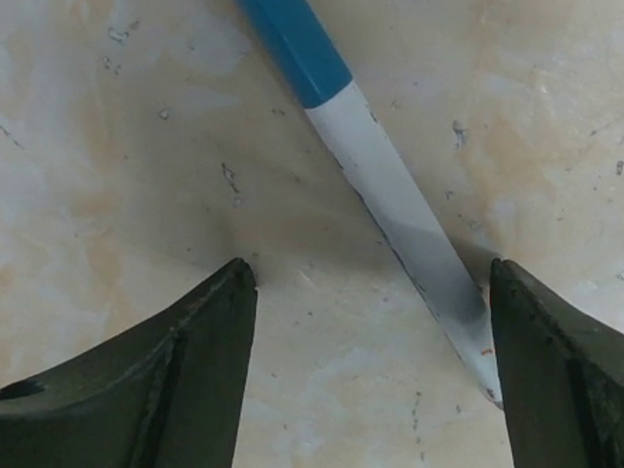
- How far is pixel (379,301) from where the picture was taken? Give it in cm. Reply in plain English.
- By my estimate, pixel (379,301) is 15.5 cm from the camera.
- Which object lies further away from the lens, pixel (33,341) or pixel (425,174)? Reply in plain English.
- Comparing pixel (425,174) and pixel (33,341), the more distant object is pixel (33,341).
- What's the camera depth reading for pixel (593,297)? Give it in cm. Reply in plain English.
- The scene depth at pixel (593,297) is 14.8 cm.
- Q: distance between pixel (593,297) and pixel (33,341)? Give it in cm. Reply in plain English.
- The straight-line distance between pixel (593,297) and pixel (33,341) is 14.8 cm.
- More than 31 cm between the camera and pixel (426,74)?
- nope
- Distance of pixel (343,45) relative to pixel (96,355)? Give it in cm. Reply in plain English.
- The real-world distance between pixel (96,355) and pixel (343,45) is approximately 7.7 cm.
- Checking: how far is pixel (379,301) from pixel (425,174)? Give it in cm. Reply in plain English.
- Pixel (425,174) lies at a distance from pixel (379,301) of about 3.6 cm.
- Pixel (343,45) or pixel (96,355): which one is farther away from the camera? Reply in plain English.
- Of pixel (343,45) and pixel (96,355), the camera is farther from pixel (343,45).
